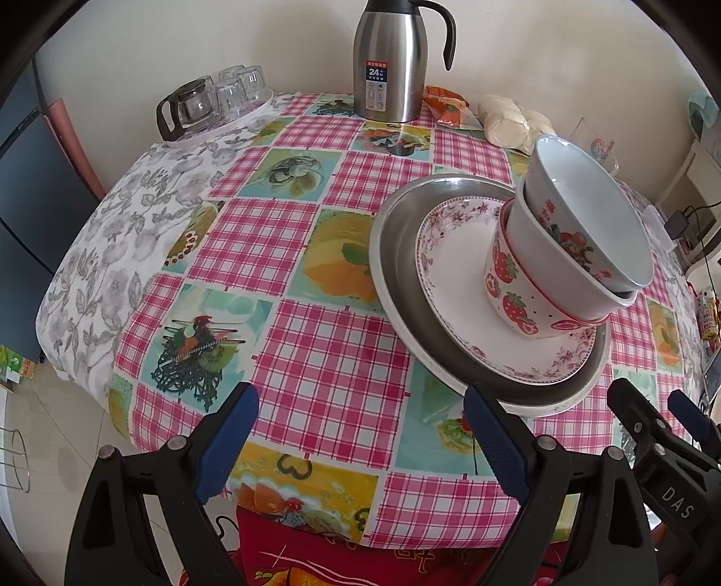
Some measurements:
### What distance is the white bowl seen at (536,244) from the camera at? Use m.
about 0.125 m

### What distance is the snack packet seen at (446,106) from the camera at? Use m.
about 0.367 m

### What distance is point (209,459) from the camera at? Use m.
about 0.065 m

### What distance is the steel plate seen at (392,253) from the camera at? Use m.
about 0.193 m

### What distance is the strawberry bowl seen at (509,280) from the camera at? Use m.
about 0.158 m

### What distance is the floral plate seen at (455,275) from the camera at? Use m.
about 0.215 m

